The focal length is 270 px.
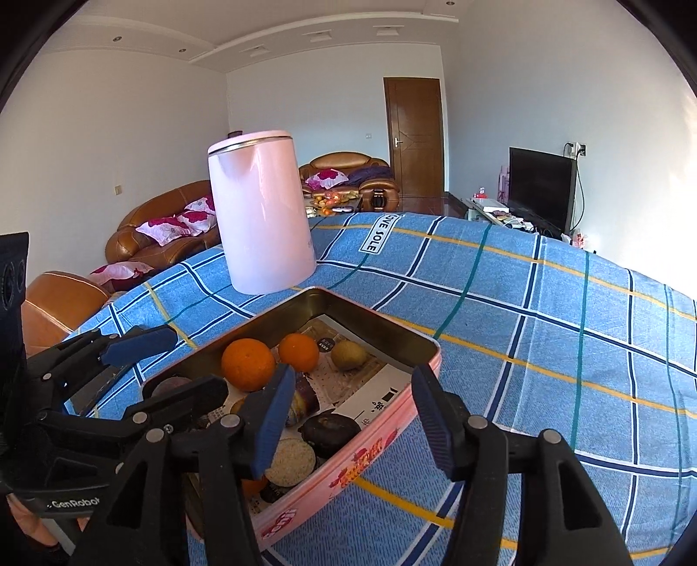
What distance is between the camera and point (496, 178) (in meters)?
2.18

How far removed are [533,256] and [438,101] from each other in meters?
4.31

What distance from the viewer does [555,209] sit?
3.763ft

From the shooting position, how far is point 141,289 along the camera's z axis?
337 millimetres

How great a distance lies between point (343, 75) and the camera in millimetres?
2982

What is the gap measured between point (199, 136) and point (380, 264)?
12.981 feet

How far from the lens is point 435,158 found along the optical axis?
367.8cm

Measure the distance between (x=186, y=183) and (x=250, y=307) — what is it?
11.417 feet

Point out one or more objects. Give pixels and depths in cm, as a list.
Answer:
- small orange (299, 352): 21.7 cm
- blue checked desk (545, 314): 24.6 cm

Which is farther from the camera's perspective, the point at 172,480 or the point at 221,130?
the point at 221,130

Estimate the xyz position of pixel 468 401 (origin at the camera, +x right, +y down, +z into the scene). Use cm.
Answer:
(9.2, 8.0, 18.6)

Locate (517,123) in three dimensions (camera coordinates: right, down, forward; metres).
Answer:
(1.362, -1.444, 1.520)

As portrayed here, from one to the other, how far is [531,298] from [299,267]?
30.6cm

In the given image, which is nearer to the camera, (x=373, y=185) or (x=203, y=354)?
(x=203, y=354)

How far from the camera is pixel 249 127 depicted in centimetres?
340.6

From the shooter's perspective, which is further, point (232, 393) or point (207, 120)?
point (207, 120)

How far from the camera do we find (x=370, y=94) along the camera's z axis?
10.311 ft

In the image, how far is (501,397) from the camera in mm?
182
